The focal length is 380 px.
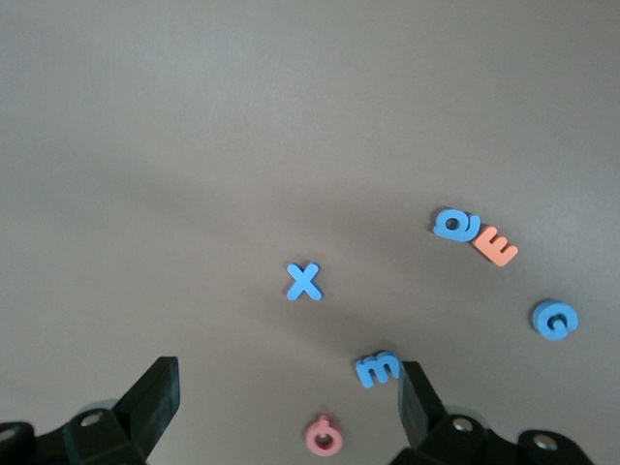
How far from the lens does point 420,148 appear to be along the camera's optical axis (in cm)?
29.4

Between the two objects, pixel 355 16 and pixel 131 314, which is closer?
pixel 355 16

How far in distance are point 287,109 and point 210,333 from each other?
205 millimetres

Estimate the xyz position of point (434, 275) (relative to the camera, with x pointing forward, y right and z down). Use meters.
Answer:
(0.314, 0.102, 0.033)

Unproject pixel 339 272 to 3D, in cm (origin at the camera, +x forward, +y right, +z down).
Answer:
(31.9, 2.2, 3.1)

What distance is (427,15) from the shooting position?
275 millimetres

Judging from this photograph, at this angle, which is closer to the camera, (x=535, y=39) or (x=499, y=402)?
(x=535, y=39)

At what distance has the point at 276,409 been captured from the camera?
1.148 ft

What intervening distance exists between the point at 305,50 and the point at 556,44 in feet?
0.606

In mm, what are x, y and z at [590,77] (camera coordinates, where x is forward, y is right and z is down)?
(276, 206, -118)

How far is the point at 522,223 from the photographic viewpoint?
0.301m

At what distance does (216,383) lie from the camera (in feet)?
1.141

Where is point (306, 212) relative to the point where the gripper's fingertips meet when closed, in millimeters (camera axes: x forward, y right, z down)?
(146, 5, -82)

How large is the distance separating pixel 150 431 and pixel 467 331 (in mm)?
273

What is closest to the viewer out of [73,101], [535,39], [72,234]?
[535,39]

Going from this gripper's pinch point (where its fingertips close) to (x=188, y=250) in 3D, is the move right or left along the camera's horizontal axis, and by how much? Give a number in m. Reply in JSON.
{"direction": "left", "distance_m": 0.097}

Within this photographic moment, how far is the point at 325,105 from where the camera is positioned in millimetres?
292

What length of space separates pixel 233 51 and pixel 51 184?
7.56 inches

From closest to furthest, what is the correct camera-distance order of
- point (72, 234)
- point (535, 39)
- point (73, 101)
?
1. point (535, 39)
2. point (73, 101)
3. point (72, 234)

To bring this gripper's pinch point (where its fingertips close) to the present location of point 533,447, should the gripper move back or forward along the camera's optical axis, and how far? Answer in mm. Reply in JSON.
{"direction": "back", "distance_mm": 70}

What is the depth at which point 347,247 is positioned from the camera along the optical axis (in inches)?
12.36

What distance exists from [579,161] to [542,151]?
0.097 ft

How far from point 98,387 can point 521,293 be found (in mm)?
395

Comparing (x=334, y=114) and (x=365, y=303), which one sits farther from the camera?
(x=365, y=303)

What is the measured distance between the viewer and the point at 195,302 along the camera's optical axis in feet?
1.091

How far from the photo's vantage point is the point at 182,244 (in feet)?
1.057

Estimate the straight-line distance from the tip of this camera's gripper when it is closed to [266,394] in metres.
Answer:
0.204
